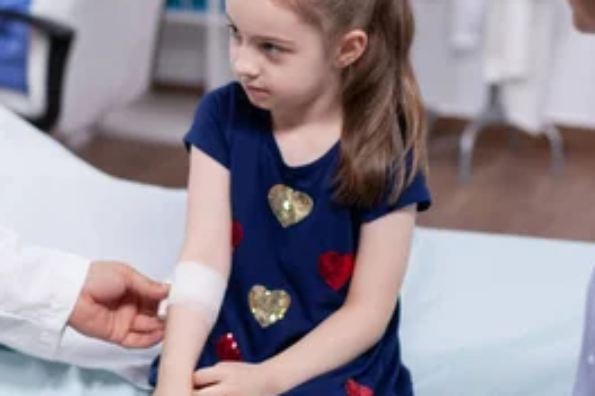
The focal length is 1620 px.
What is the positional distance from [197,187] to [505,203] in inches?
86.2

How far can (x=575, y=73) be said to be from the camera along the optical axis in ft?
14.5

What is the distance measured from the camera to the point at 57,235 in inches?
85.8

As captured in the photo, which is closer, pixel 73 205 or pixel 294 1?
pixel 294 1

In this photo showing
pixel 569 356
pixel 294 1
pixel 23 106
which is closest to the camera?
pixel 294 1

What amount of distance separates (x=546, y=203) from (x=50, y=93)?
1.29 m

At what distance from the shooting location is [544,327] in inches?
82.9

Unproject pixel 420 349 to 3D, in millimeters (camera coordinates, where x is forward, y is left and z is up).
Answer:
(2067, -155, -192)

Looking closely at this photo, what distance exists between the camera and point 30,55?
326 cm

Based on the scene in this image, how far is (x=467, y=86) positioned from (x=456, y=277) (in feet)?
7.73

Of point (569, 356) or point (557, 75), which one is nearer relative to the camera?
point (569, 356)

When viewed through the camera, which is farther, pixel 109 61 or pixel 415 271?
pixel 109 61

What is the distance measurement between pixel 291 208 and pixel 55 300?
0.97 feet

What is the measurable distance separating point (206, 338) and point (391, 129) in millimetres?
307

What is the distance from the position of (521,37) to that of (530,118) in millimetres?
225

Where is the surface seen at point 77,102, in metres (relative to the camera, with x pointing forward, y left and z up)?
(3.34, 0.45, 0.20)

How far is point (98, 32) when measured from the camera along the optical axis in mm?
3311

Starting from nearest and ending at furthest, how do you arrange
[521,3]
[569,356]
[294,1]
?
[294,1]
[569,356]
[521,3]

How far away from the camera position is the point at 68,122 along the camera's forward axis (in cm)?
333

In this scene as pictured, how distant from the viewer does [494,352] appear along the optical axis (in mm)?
2043

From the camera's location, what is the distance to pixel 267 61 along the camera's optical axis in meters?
1.72

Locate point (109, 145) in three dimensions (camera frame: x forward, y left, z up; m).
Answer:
(4.26, 0.50, 0.14)

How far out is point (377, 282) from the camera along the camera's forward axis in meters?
1.75
